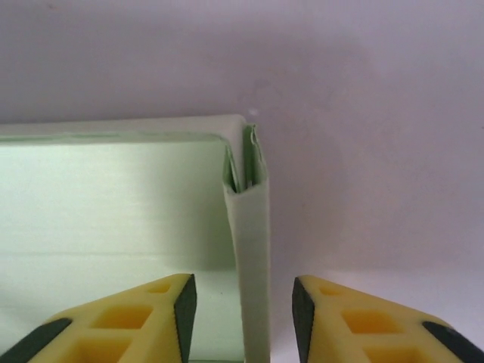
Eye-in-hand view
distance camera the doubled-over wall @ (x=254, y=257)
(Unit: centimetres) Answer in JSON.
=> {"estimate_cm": 6.9}
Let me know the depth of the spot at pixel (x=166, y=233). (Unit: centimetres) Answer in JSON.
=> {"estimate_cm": 9.4}
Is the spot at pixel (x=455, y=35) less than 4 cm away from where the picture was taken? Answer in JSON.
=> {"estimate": false}
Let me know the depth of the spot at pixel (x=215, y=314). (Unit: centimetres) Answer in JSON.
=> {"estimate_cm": 10.9}
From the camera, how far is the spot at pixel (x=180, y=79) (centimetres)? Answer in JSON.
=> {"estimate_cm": 7.9}
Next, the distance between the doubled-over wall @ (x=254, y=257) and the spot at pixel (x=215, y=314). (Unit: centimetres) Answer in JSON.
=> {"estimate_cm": 5.2}
